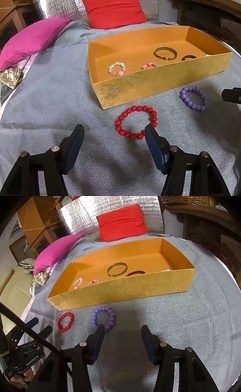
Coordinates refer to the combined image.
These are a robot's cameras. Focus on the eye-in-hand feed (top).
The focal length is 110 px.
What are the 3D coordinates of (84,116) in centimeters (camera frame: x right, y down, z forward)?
(-6.6, 3.3, 20.1)

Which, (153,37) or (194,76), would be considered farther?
(153,37)

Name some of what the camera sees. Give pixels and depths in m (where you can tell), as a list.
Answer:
- pink cushion (32,40): 0.294 m
- pink bracelet (149,65)
- red cushion (113,9): 0.611 m
- dark bangle (189,56)
- red bead bracelet (136,122)
- purple bead bracelet (194,98)

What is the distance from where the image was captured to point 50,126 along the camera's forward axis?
7.55 inches

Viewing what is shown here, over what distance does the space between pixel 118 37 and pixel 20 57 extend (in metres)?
0.428

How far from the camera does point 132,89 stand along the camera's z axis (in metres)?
0.179

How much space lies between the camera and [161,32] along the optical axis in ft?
1.010

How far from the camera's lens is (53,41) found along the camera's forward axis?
1.420ft

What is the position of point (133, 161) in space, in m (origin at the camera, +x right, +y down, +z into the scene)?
(0.018, 0.087, 0.137)

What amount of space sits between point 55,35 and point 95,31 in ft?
0.720

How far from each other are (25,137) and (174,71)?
331mm

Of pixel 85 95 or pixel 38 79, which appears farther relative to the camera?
pixel 38 79

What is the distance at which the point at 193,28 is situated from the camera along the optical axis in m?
0.288

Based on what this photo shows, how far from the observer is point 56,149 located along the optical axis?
0.228 feet

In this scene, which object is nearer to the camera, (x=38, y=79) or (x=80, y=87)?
(x=80, y=87)

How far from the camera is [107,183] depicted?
0.395 ft

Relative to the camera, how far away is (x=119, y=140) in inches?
6.37

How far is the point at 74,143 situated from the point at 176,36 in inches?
16.70
